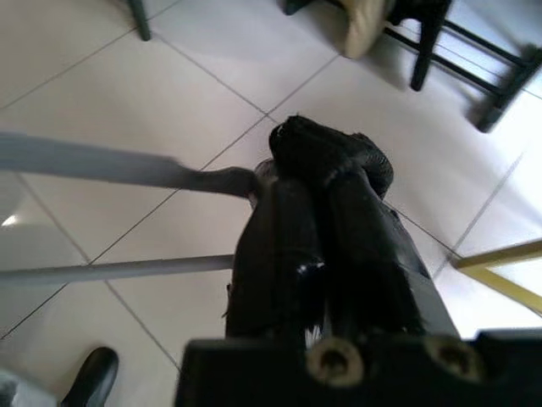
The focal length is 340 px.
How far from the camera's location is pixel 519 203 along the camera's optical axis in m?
0.77

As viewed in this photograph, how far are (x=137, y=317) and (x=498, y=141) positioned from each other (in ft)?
3.15

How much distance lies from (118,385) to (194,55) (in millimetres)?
879

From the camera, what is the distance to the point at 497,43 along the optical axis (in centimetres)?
99.2

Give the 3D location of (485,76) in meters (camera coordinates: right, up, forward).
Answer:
(0.613, 0.339, 0.933)

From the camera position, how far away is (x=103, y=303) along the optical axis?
0.71 meters

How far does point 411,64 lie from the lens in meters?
0.97

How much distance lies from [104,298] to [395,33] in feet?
3.49

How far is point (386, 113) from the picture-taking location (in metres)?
0.89

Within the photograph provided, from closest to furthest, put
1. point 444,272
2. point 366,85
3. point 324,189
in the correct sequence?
point 324,189 < point 444,272 < point 366,85

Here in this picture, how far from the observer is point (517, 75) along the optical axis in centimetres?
77.7

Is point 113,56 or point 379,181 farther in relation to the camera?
point 113,56

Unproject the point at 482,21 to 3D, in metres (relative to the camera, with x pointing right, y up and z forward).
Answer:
(0.673, 0.551, 1.040)

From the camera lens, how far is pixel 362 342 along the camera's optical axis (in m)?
0.07

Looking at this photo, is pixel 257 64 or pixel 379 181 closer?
pixel 379 181

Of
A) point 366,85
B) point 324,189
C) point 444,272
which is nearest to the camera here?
point 324,189

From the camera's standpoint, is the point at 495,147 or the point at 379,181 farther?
the point at 495,147

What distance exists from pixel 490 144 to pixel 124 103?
985 mm

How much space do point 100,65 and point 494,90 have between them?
113.1cm

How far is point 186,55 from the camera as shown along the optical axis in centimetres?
101.2

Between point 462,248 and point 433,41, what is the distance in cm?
50.9

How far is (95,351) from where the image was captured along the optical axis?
67.8 cm

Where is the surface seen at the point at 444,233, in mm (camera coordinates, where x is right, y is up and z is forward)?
(394, -82, 744)
